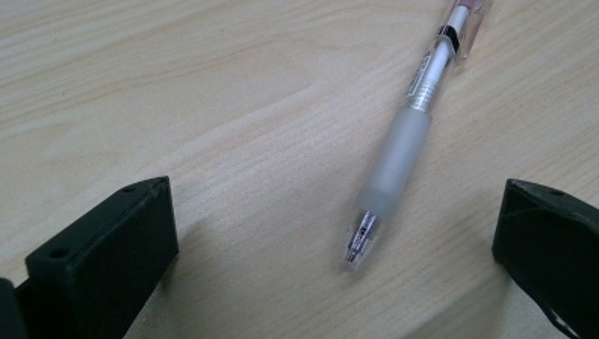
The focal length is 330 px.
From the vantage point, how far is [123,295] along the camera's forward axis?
6.6 cm

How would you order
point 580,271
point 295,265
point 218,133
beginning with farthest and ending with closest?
point 218,133, point 295,265, point 580,271

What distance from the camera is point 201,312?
0.295 ft

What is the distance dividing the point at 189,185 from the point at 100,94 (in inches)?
2.17

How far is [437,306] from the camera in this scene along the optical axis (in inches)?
3.49

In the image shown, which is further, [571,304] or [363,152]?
[363,152]

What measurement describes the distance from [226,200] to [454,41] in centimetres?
10.4

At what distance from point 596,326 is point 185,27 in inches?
6.29

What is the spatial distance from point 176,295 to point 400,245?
6.6 centimetres

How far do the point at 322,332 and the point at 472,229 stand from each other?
2.13 inches

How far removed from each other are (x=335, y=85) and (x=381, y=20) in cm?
4.2

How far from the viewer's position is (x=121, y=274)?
0.213 feet

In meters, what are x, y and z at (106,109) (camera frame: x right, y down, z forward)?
(-0.071, -0.022, 0.122)

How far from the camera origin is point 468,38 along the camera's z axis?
13.3 centimetres

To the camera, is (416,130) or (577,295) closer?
(577,295)

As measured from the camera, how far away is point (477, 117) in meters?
0.117

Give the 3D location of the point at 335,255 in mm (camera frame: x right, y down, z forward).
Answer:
(10, 25, 96)

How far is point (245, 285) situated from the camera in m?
0.093

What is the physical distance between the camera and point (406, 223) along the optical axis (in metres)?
0.100

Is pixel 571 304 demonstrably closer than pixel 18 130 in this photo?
Yes

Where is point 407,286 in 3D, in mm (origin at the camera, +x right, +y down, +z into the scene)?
(31, 33, 91)

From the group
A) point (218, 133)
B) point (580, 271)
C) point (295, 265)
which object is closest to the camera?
point (580, 271)

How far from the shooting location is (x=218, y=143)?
4.51 inches
